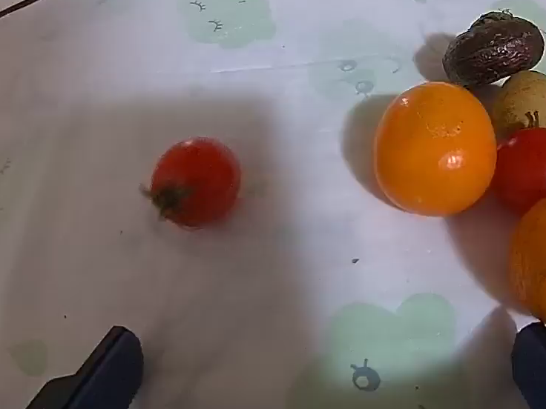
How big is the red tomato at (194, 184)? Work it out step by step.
True size ≈ 2.7 cm
Opposite edges: (174, 223), (217, 141)
Size in pixels = sqrt((217 - 174)^2 + (223 - 141)^2) = 93 px
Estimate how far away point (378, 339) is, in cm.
11.3
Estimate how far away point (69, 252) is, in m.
0.129
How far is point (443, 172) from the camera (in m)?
0.118
